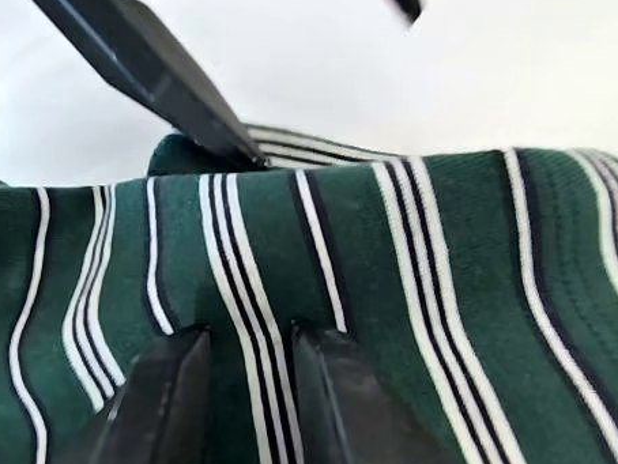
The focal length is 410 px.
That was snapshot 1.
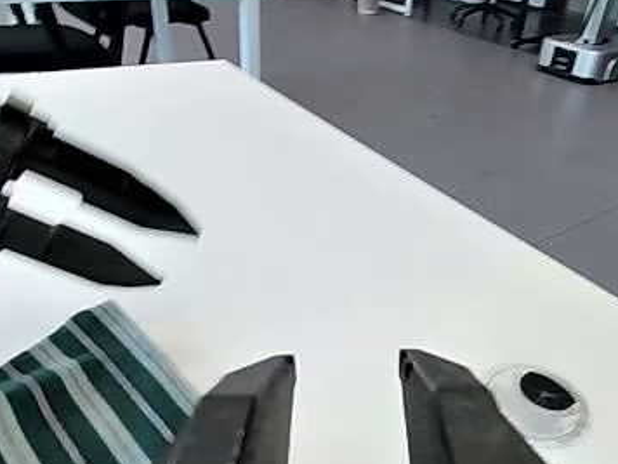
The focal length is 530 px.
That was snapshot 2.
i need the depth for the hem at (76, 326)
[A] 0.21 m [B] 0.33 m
[B] 0.33 m
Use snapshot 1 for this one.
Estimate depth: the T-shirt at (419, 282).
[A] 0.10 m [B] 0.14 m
[A] 0.10 m
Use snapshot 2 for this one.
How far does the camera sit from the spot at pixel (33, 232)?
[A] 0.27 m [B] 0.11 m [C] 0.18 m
[A] 0.27 m
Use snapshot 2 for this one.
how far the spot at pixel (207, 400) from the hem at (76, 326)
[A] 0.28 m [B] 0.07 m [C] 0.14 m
[A] 0.28 m
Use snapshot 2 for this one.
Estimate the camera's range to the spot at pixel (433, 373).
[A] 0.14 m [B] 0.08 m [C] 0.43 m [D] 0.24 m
[B] 0.08 m
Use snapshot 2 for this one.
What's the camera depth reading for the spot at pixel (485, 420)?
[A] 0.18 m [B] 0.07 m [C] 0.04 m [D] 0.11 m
[B] 0.07 m
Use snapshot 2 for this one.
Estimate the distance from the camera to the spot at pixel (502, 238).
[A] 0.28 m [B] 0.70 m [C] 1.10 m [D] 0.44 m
[D] 0.44 m
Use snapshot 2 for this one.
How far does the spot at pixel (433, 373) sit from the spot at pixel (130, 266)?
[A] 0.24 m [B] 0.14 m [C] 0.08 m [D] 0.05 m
[A] 0.24 m
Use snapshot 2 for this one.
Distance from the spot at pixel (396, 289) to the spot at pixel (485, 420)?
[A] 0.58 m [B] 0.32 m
[B] 0.32 m
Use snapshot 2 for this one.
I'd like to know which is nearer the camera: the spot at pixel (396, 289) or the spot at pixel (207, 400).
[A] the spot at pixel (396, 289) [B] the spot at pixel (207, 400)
[B] the spot at pixel (207, 400)
